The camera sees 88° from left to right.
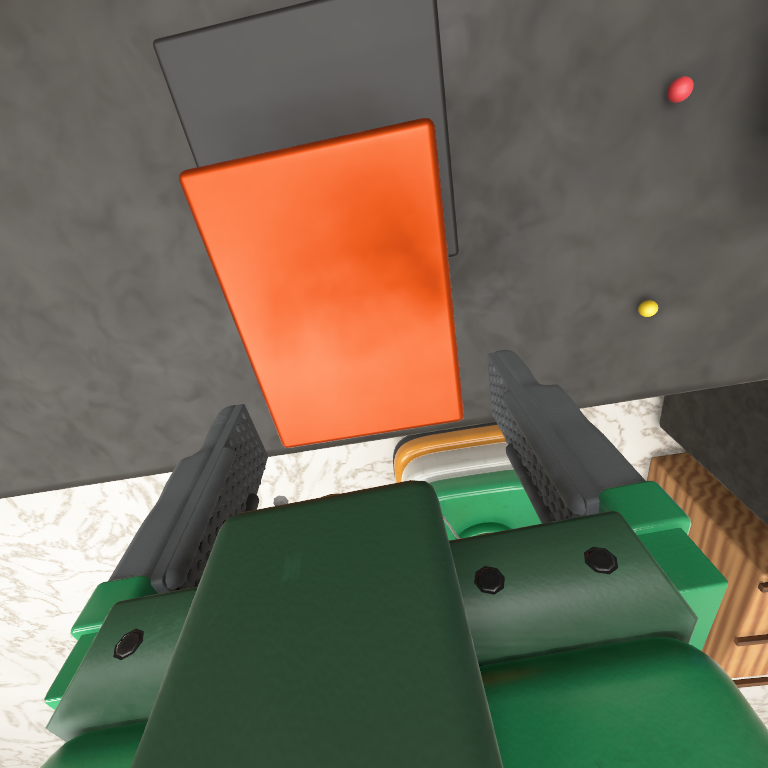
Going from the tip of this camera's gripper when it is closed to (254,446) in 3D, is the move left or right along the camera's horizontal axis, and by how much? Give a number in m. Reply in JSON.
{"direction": "left", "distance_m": 0.046}

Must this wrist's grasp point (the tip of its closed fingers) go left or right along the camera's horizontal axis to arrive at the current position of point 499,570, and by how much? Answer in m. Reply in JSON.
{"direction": "right", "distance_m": 0.024}

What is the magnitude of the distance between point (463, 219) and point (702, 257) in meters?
0.183

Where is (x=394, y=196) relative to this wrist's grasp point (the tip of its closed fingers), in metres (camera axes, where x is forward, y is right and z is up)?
(0.010, 0.010, 0.090)

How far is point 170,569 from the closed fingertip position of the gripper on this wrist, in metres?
0.087

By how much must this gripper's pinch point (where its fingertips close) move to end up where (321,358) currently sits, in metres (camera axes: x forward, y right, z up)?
(0.047, -0.028, 0.023)

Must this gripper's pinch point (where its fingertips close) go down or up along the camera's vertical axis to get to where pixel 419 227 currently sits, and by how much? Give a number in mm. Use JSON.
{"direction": "up", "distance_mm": 79}

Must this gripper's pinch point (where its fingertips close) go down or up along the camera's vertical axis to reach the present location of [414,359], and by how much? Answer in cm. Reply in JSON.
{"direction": "up", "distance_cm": 2.2}

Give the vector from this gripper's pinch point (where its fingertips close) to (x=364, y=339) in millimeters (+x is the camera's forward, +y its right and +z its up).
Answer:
(42, -5, 32)

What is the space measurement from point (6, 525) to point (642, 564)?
2.072 meters

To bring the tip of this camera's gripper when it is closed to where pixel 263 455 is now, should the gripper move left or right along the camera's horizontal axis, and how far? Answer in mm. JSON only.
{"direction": "left", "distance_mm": 44}

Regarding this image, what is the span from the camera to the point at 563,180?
0.267 m

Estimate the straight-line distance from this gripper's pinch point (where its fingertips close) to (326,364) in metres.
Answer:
0.059

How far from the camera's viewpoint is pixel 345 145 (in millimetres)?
159

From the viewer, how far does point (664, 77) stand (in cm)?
24.1

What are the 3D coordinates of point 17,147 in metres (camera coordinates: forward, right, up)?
(0.255, -0.238, 0.153)

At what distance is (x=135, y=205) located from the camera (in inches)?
10.70

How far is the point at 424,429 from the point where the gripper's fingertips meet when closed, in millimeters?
217

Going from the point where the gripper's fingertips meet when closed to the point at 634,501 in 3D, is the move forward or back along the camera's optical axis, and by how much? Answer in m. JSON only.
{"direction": "back", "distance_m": 0.079}

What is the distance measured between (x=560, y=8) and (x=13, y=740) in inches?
153.00
